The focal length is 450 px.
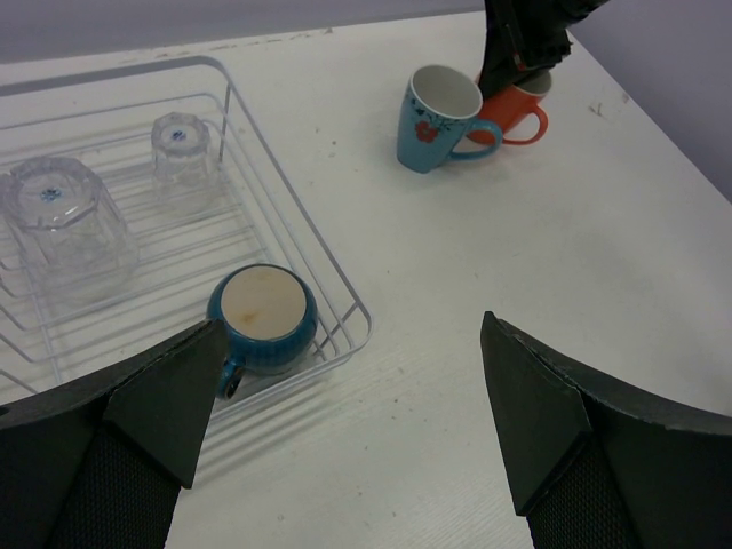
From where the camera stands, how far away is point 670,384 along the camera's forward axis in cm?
48.3

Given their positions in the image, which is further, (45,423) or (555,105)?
(555,105)

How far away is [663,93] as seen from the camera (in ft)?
2.407

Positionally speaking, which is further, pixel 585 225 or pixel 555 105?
pixel 555 105

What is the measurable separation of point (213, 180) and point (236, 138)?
0.100 m

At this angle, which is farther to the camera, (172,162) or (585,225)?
(585,225)

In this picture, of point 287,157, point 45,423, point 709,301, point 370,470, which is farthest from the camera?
point 709,301

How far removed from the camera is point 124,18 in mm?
538

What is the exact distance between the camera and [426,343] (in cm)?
44.2

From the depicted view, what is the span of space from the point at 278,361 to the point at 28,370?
0.688ft

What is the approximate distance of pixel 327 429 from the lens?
1.261 feet

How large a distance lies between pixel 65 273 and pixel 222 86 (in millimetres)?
312

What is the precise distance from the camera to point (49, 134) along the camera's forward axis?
460 mm

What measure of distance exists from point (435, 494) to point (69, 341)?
33.5cm

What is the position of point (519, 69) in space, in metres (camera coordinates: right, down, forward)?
(0.151, -0.216, 0.457)

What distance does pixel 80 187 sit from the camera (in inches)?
12.58

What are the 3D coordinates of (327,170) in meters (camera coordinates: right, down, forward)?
(-0.053, -0.125, 0.518)

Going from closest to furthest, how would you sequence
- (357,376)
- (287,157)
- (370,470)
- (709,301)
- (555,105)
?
(370,470) → (357,376) → (287,157) → (709,301) → (555,105)

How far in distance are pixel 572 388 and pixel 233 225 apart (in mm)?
421

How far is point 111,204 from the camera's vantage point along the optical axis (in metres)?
0.343

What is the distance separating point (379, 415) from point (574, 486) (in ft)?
1.094

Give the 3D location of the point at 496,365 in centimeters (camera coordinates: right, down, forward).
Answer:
(3.6, 2.5, 12.9)

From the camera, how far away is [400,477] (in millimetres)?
379
